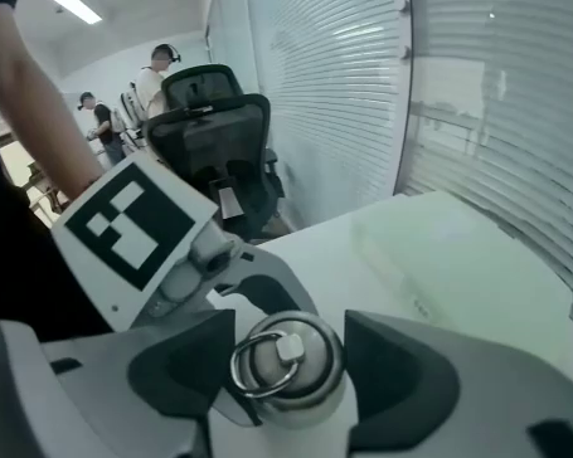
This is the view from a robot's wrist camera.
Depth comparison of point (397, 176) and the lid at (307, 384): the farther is point (397, 176).
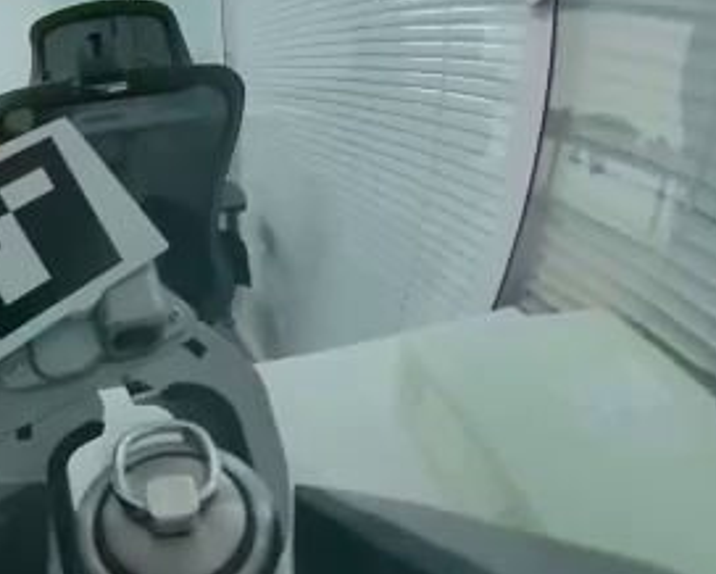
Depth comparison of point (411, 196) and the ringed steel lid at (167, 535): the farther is point (411, 196).
